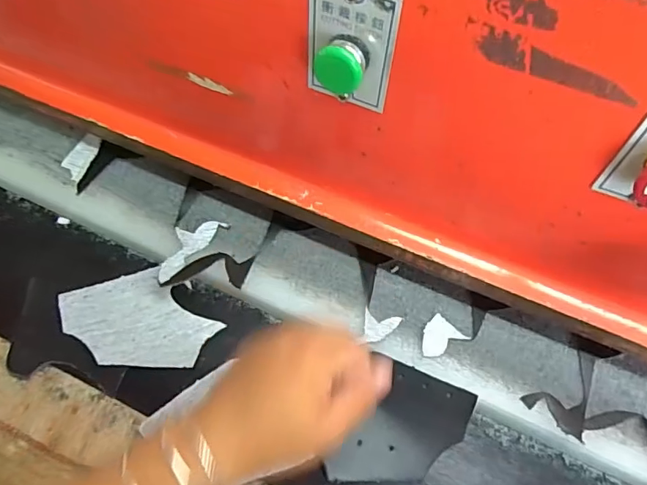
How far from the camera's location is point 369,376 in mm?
315

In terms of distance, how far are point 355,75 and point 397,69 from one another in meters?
0.032

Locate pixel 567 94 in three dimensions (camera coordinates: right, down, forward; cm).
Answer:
(14.4, -8.7, 29.1)

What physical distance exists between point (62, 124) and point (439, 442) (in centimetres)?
50.9

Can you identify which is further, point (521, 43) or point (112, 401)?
point (112, 401)

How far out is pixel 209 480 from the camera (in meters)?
0.275

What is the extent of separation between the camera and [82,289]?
1.645 ft

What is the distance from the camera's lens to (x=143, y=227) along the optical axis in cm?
52.0

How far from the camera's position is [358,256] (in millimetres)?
506

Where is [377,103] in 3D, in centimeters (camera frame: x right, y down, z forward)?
(3.9, -10.0, 35.9)

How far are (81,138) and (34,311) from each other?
0.641 feet

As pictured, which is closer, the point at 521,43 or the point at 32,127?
the point at 521,43

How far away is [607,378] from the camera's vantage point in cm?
45.5

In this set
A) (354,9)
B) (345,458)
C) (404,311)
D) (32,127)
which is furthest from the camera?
(32,127)

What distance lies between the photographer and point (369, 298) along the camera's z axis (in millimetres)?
484

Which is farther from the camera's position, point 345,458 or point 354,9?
point 345,458

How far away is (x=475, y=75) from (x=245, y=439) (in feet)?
0.851

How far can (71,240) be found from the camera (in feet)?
1.757

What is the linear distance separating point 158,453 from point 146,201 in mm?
314

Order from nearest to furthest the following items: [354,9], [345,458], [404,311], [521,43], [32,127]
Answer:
[521,43], [354,9], [345,458], [404,311], [32,127]

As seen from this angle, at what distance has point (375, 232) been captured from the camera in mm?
463

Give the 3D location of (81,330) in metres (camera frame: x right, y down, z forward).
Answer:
(-0.229, 0.083, 0.477)

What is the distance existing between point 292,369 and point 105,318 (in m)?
0.278
